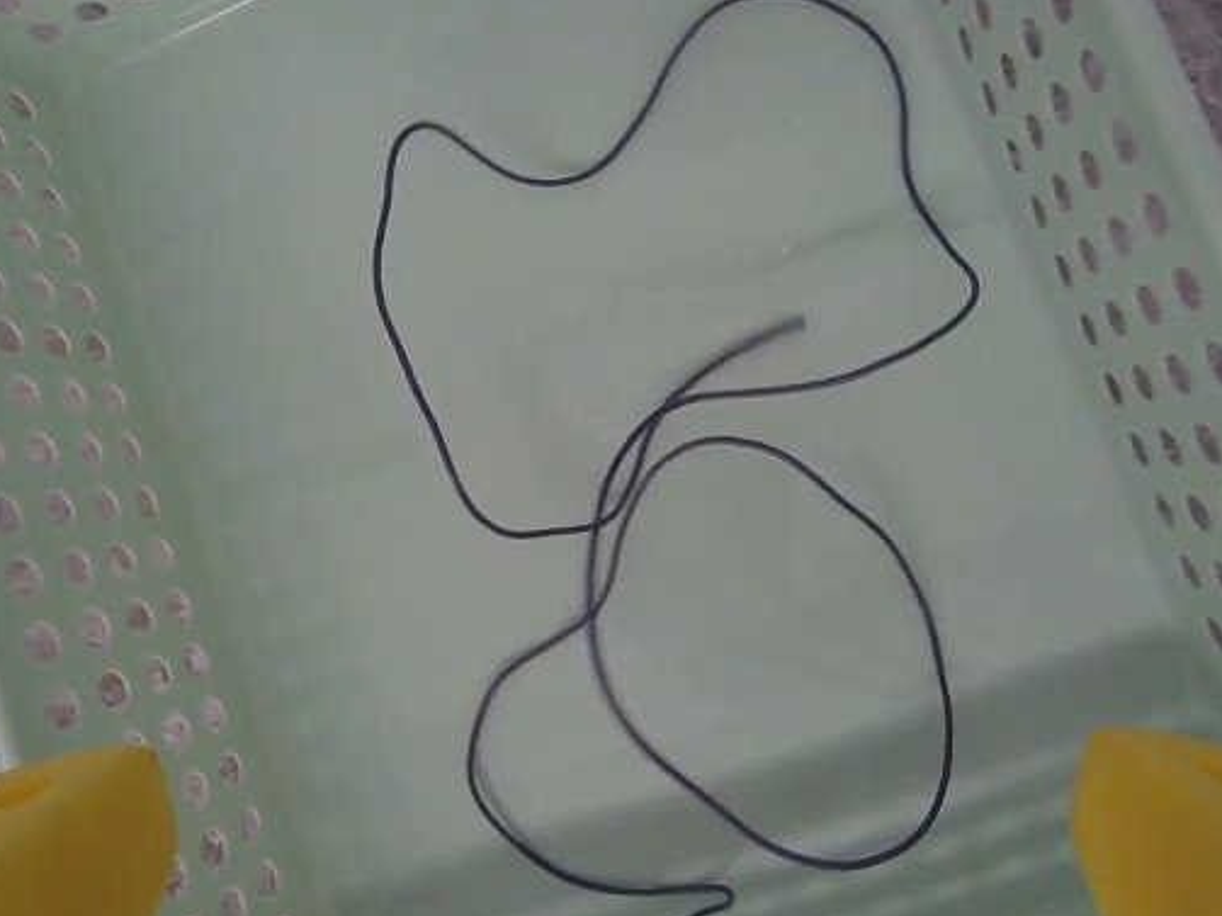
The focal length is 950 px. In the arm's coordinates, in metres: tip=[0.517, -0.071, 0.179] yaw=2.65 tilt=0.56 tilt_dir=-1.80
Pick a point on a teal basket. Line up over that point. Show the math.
Teal basket: at (129, 69)
Going straight down, the gripper lands at: (712, 617)
Error right in the image ≈ -0.163 m
Error up in the image ≈ 0.156 m
Image right, in the arm's axes = (cos(yaw), sin(yaw)) = (cos(2.65), sin(2.65)) = (-0.882, 0.472)
Image up, in the arm's axes = (-sin(yaw), cos(yaw)) = (-0.472, -0.882)
Move = error right × image right + error up × image up = -0.163 × (-0.882, 0.472) + 0.156 × (-0.472, -0.882) = (0.070, -0.215) m
Goal = tip + move = (0.517, -0.071) + (0.070, -0.215) = (0.587, -0.286) m
Distance to move = √(0.070² + (-0.215)²) = 0.226 m
Lined up before moving (within 0.02 m)? 0.226 ≥ 0.02, so no
